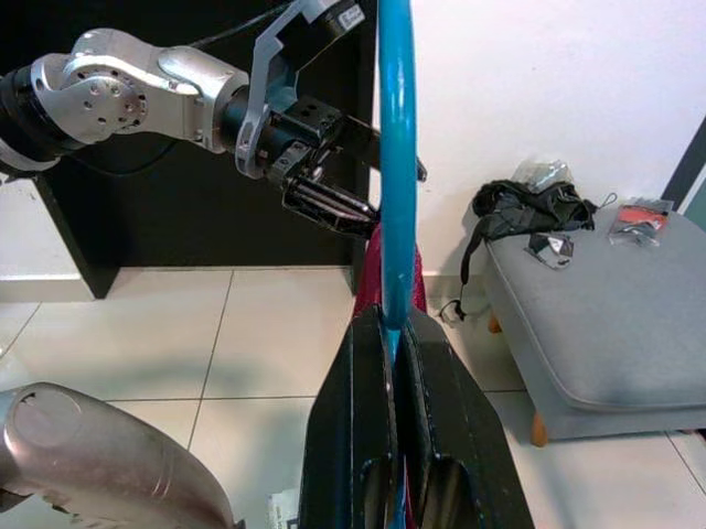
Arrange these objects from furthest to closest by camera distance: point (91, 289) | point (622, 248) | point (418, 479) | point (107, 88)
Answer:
point (91, 289), point (622, 248), point (107, 88), point (418, 479)

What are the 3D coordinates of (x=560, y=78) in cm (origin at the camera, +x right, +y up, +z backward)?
(48.4, 41.5, -102.7)

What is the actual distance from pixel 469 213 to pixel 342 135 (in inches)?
38.82

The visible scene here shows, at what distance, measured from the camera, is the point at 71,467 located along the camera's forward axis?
350mm

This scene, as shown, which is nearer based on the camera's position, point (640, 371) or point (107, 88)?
point (107, 88)

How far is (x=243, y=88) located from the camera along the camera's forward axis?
0.30 metres

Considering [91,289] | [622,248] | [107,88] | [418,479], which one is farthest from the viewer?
[91,289]

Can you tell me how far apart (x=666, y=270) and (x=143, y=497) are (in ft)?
3.55

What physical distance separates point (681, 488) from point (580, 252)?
0.57m

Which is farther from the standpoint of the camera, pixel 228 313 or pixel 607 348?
pixel 228 313

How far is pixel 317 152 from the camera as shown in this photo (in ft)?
0.95

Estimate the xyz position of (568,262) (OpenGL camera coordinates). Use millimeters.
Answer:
(484, -11, -992)

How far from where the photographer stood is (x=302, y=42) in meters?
0.28

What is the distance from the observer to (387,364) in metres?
0.08

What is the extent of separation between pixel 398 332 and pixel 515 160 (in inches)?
45.99

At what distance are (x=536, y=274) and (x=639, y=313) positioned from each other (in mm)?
208

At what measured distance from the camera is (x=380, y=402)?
71mm

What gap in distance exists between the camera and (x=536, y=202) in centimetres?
106.7

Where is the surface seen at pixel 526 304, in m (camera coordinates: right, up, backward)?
(0.368, -0.098, -0.937)

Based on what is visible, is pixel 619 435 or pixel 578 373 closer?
pixel 578 373

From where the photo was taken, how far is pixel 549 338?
87.3 cm

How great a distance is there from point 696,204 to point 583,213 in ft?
1.61

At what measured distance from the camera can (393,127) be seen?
0.07 m
